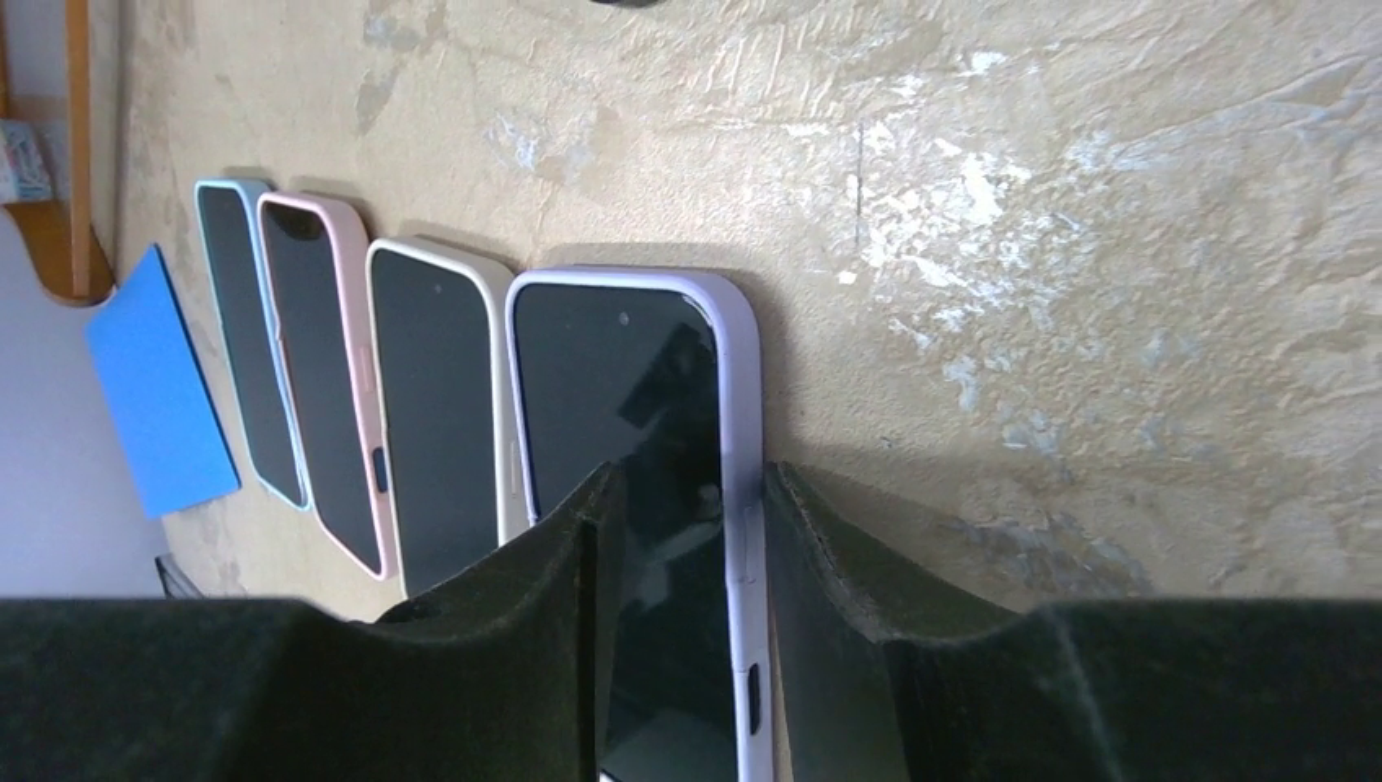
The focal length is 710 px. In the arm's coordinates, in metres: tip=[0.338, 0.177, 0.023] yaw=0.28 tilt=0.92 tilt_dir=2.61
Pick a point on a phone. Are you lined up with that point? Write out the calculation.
Phone: at (308, 224)
Spot straight below the gripper: (702, 472)
Gap right in the picture ≈ -0.177 m
Gap up in the picture ≈ 0.048 m
Picture right, in the arm's axes = (cos(yaw), sin(yaw)) = (cos(0.28), sin(0.28)) = (0.961, 0.276)
Picture up, in the arm's axes = (-sin(yaw), cos(yaw)) = (-0.276, 0.961)
Move = gap right · picture right + gap up · picture up = -0.177 · (0.961, 0.276) + 0.048 · (-0.276, 0.961) = (-0.183, -0.003) m
Target = tip + move = (0.338, 0.177) + (-0.183, -0.003) = (0.155, 0.174) m
Length of the move = √((-0.183)² + (-0.003)²) = 0.183 m
Lined up (within 0.02 m)? 0.183 ≥ 0.02, so no
